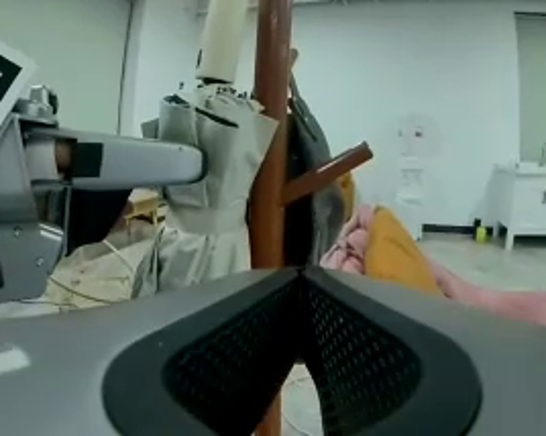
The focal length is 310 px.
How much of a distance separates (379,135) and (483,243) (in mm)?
1508

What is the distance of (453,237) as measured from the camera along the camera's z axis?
290.2 centimetres

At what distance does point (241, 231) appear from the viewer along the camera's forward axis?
25.4 centimetres

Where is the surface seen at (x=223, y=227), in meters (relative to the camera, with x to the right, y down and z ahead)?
(-0.037, 0.007, 0.239)

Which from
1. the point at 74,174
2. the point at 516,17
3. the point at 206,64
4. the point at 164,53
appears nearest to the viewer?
the point at 74,174

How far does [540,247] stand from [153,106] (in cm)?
442.6

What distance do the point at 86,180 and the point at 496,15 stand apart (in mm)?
3764

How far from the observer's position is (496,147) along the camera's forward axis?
103.31 inches

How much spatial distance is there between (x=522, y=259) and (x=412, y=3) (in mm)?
2793

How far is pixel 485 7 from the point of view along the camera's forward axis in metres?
2.254

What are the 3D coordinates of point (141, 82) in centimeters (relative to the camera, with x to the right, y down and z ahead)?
(-156.4, -147.4, 321.7)

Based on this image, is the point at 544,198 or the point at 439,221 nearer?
the point at 544,198

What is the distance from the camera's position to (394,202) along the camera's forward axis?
2999 mm

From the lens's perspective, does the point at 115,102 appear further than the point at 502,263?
Yes

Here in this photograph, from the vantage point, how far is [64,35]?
7.635ft

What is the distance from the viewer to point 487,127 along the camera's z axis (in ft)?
8.534

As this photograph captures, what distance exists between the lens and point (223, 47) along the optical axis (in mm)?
218

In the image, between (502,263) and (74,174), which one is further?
(502,263)

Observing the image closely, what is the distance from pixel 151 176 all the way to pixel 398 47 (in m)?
3.377

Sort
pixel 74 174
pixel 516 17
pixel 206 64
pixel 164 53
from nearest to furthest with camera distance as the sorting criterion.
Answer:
pixel 74 174 → pixel 206 64 → pixel 516 17 → pixel 164 53

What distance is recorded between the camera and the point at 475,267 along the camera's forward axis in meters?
2.216

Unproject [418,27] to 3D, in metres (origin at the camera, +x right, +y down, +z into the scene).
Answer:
(1.551, -1.941, 2.594)

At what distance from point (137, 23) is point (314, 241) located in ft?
12.179
